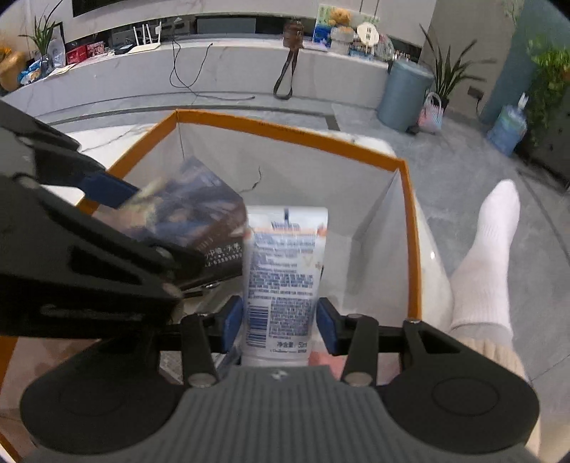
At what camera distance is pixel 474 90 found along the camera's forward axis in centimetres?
144.4

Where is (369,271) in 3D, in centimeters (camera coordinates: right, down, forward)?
(8.0, 2.8, 23.0)

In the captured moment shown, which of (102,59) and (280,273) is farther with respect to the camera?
(102,59)

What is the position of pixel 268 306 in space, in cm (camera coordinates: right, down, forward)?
(-0.7, 3.5, 13.8)

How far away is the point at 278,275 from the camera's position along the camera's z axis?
13.6 centimetres

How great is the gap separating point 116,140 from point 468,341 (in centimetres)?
54.7

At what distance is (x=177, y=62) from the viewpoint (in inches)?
47.82

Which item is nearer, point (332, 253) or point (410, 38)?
point (332, 253)

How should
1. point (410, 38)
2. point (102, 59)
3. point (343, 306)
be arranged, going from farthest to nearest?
point (410, 38)
point (102, 59)
point (343, 306)

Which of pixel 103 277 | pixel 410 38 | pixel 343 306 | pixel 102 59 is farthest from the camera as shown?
pixel 410 38

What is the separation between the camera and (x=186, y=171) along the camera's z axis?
0.16 meters

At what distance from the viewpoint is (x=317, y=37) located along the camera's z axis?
1300 mm

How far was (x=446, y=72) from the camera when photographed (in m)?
1.24

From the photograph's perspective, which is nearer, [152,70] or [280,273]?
[280,273]

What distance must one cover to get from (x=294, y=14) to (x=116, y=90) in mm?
1216

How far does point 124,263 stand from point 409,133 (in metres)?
1.64

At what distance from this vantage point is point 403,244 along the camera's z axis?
17.4 cm

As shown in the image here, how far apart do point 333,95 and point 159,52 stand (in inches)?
42.24

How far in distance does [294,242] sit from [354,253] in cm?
15.8

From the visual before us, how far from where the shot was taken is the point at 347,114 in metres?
1.38

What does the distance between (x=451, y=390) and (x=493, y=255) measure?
0.28 m

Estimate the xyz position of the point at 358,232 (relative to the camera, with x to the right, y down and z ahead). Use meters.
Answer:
(0.083, -0.009, 0.278)

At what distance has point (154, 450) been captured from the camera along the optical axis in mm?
32
